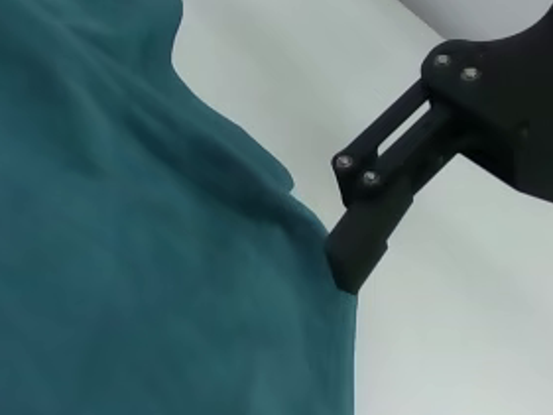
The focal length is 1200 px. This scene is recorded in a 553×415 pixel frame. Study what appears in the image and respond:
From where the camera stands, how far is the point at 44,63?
0.451m

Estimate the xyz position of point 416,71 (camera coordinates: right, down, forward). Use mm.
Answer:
(82, -80, 716)

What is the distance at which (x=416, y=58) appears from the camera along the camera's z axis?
733 mm

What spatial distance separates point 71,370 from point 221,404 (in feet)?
0.180

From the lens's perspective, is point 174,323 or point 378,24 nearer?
point 174,323

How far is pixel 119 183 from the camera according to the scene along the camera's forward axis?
17.27 inches

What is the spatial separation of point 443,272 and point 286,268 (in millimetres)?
114

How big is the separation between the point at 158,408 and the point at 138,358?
1.9 cm

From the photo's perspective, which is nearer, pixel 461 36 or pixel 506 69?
pixel 506 69

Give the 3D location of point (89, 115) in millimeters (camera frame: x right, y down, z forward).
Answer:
(-70, -35, 448)

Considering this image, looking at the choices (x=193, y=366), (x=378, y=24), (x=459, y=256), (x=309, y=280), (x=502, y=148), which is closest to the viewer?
(x=502, y=148)

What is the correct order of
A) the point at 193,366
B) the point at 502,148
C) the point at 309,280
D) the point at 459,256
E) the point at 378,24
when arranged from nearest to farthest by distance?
the point at 502,148
the point at 193,366
the point at 309,280
the point at 459,256
the point at 378,24

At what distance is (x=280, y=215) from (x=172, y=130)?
5.5 cm

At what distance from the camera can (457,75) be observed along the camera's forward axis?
1.116 ft

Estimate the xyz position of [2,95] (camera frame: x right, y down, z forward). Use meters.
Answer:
(-0.099, -0.041, 0.434)

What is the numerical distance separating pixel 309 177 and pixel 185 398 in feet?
0.597

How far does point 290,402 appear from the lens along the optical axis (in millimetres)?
408

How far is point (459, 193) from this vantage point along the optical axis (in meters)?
0.625

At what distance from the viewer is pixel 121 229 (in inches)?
16.55

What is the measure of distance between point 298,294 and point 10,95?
13.0 cm

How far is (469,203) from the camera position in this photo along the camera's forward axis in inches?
24.62

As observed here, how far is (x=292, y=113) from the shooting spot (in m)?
0.576
